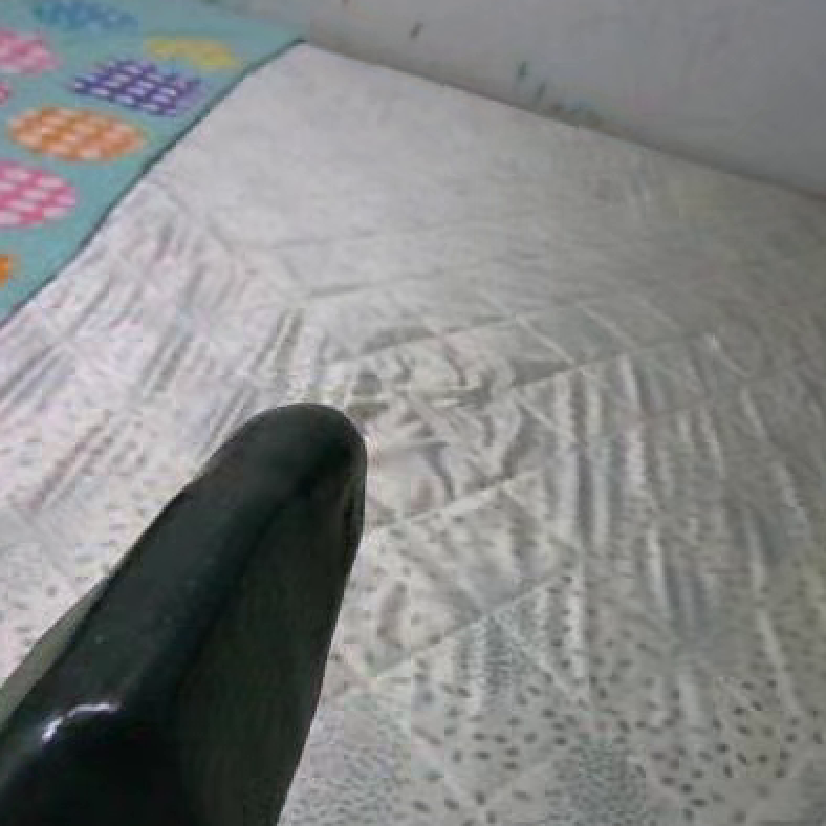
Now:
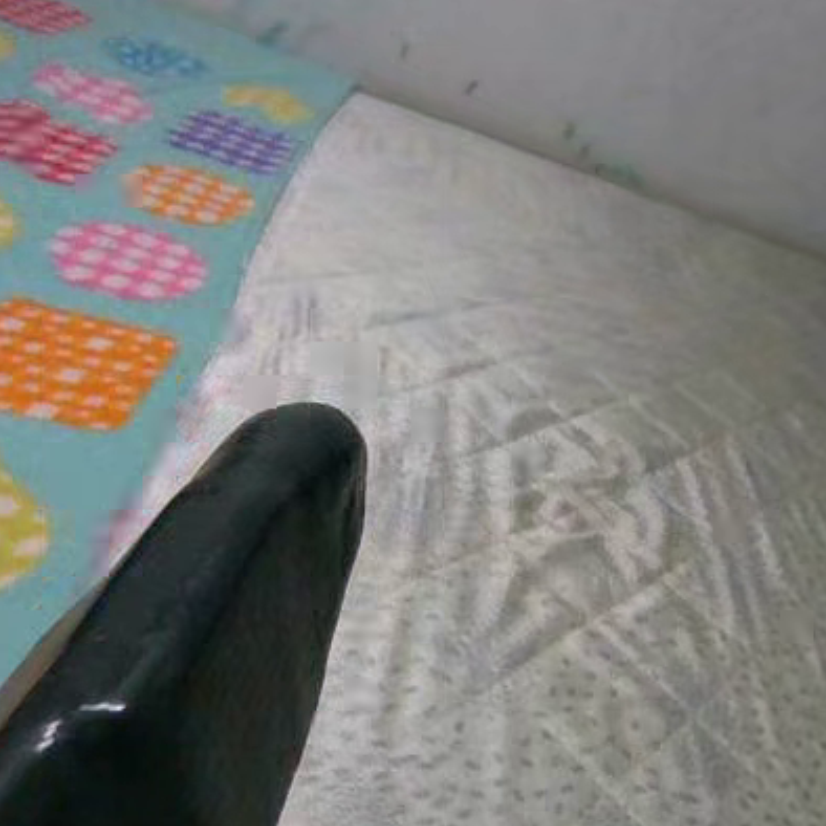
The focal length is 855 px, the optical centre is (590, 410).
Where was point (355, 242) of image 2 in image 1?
[251, 176]
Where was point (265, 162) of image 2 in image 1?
[172, 105]
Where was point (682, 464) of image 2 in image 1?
[564, 380]
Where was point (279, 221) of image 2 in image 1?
[172, 158]
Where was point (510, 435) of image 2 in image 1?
[367, 348]
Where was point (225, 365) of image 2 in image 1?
[67, 286]
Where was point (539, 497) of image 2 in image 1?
[381, 407]
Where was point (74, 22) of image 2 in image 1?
out of view
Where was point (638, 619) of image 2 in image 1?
[458, 521]
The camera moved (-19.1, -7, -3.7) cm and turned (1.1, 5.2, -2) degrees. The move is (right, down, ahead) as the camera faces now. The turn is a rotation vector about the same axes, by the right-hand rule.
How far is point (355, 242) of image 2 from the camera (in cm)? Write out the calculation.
Match in image 1: (251, 176)
Lens distortion: small
Corrected for the turn = (251, 176) rotated by (-1.1, -5.2, 2) degrees = (168, 171)
Parallax in x = 168 - 355 = -187 px
Pixels from centre = 168 - 590 = -422 px
Depth = (focal length * move right - pixels from centre * move ahead) / parallax = (855 * (-19.1) - (-422) * (-3.7)) / (-187) = (-16330.5 - 1561.4) / (-187) = -17891.9 / (-187) = 95.7 cm
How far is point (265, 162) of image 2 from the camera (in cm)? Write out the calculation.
Match in image 1: (172, 105)
Lens distortion: small
Corrected for the turn = (172, 105) rotated by (-1.1, -5.2, 2) degrees = (86, 92)
Parallax in x = 86 - 265 = -179 px
Pixels from centre = 86 - 590 = -504 px
Depth = (focal length * move right - pixels from centre * move ahead) / parallax = (855 * (-19.1) - (-504) * (-3.7)) / (-179) = (-16330.5 - 1864.8) / (-179) = -18195.3 / (-179) = 101.6 cm
